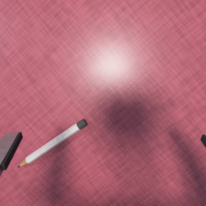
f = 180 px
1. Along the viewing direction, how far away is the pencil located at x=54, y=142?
~24.5 centimetres
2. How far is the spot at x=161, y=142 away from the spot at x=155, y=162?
~2.8 centimetres
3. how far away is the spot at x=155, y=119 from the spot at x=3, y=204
~25.3 centimetres
